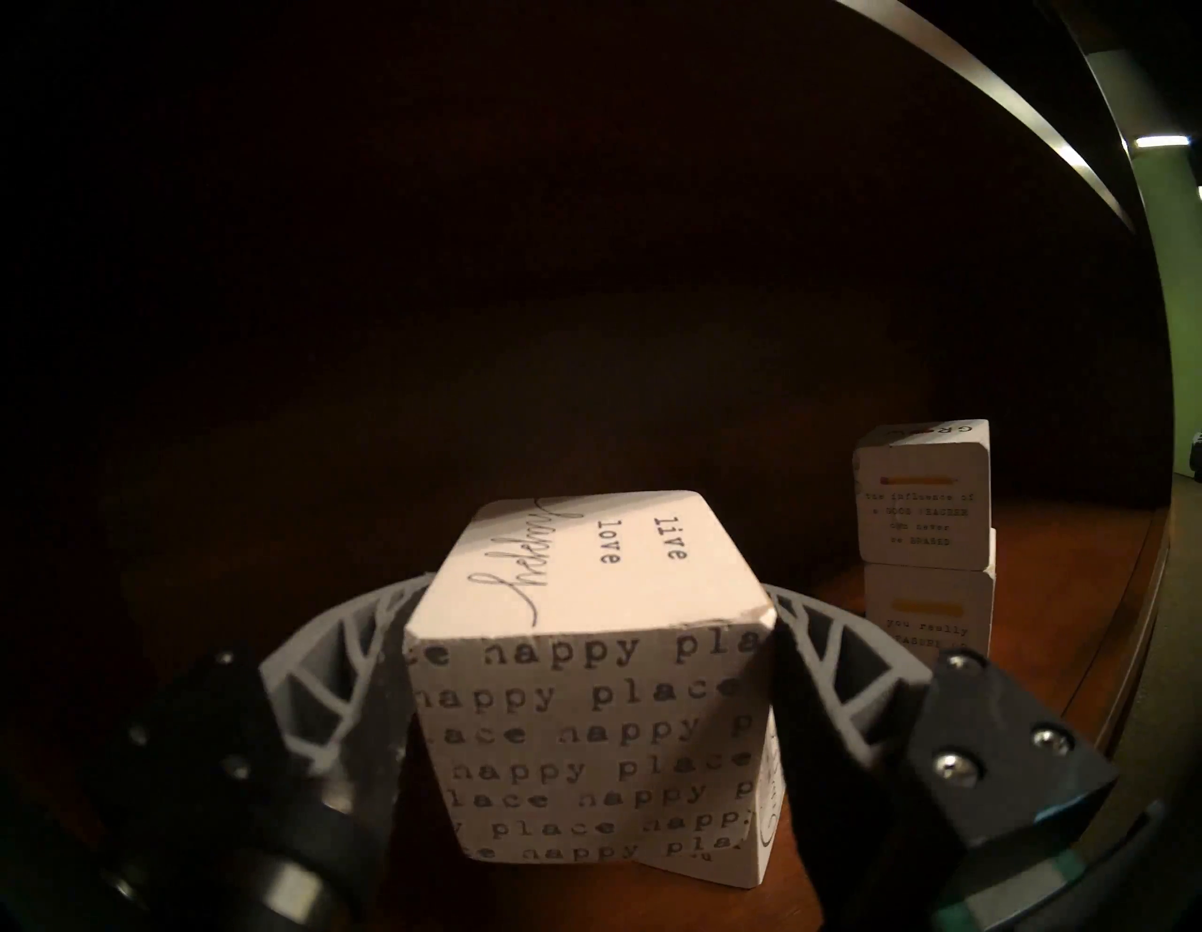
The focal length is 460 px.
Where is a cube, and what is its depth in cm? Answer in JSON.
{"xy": [585, 683], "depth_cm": 8.6}
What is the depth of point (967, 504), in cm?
22.9
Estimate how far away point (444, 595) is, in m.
0.096
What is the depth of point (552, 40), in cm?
8.6
